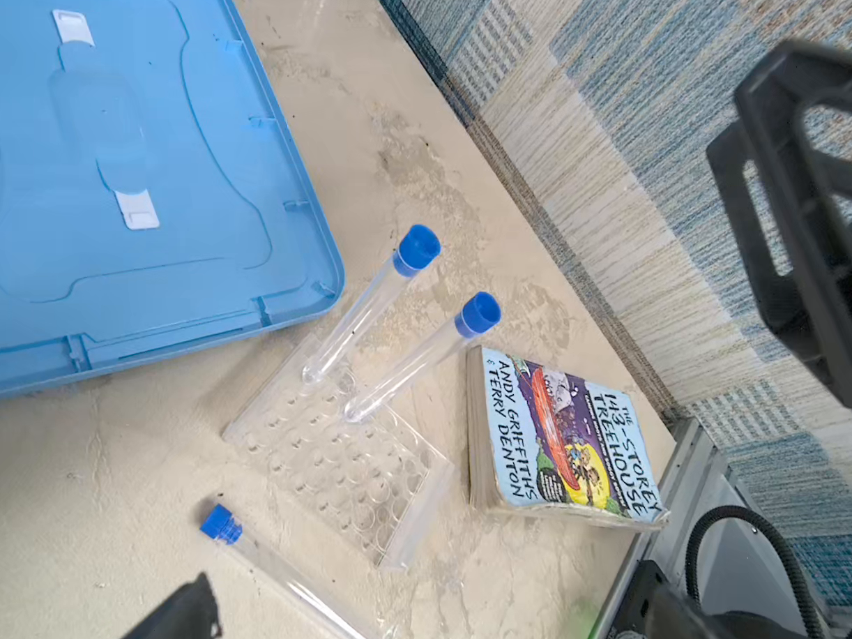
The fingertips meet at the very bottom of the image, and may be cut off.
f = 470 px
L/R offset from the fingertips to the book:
Right: 4 inches
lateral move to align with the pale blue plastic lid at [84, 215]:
Left: 8 inches
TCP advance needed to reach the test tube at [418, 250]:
6 inches
